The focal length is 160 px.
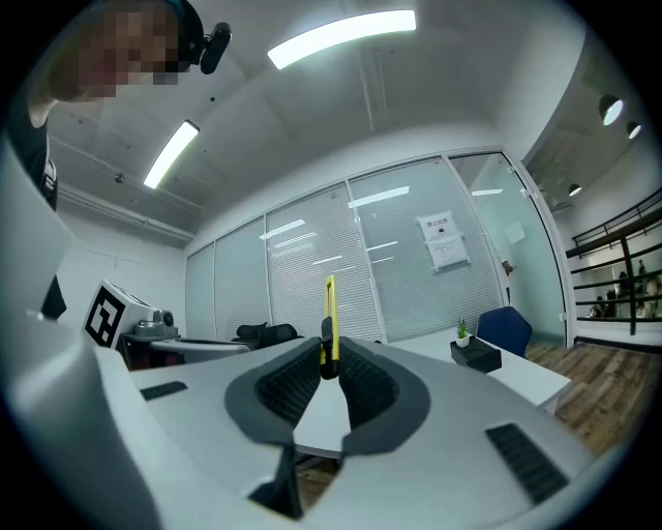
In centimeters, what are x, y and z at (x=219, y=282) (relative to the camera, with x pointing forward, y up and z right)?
(189.6, -26.9, -153.7)

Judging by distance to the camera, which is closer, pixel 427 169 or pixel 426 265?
pixel 426 265

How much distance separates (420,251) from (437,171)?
2.841ft

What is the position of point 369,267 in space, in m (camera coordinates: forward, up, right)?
(1.301, -0.041, 0.334)

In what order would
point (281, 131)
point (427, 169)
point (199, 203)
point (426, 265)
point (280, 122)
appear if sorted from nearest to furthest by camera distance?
1. point (426, 265)
2. point (427, 169)
3. point (280, 122)
4. point (281, 131)
5. point (199, 203)

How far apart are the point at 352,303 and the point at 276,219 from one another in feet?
4.17

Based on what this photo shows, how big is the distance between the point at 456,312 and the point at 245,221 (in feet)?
8.19

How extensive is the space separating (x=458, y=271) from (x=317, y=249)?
1.26 metres

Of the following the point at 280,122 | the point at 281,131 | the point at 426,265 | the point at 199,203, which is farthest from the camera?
the point at 199,203

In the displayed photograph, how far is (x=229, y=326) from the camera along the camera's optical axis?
1.70m

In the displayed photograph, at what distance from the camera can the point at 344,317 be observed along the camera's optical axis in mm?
1290

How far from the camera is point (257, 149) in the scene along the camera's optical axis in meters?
2.02

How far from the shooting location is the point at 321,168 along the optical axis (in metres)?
1.68

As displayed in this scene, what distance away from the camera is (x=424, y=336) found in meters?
1.01

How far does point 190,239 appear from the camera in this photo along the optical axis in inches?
96.26

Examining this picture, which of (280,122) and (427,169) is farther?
(280,122)

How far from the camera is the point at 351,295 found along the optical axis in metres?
1.31

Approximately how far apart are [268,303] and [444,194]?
6.683ft

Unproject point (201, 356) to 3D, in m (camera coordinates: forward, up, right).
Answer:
(0.110, -0.090, -0.123)

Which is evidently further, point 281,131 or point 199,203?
point 199,203

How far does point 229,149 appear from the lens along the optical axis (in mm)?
1846

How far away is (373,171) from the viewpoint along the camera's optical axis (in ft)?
4.71

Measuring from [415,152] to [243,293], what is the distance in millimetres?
2501
